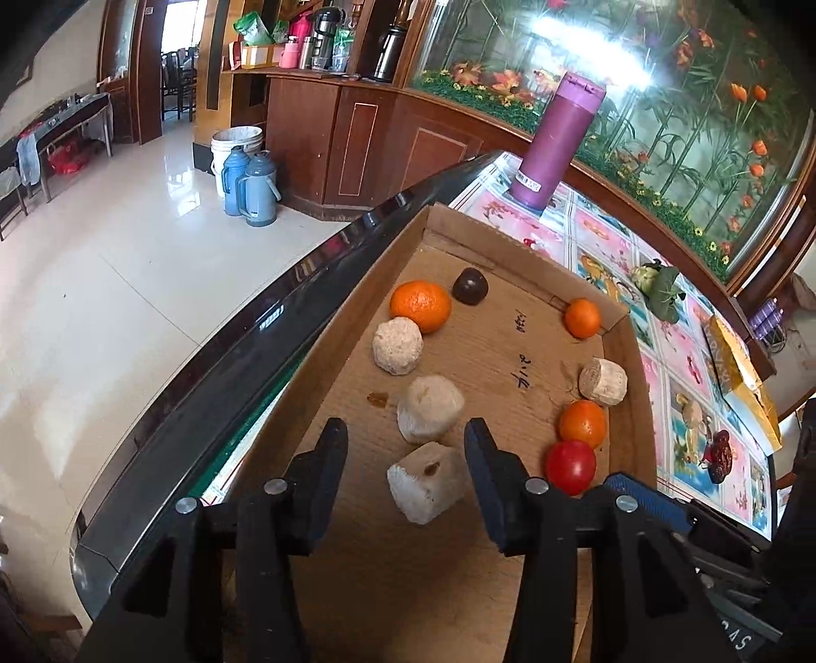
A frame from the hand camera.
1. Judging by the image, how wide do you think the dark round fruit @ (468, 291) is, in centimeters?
Maybe 2.4 centimeters.
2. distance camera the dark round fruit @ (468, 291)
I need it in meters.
The camera is 0.213 meters from the dark round fruit @ (468, 291).
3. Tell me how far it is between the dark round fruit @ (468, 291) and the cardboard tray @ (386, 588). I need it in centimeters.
Somewhere around 18.6 centimeters.
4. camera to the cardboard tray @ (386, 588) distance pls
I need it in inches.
Maybe 4.2 inches.
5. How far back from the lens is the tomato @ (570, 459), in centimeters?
It's roughly 14.1 centimeters from the lens.
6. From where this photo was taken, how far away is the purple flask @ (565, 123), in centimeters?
Close to 29.2 centimeters.
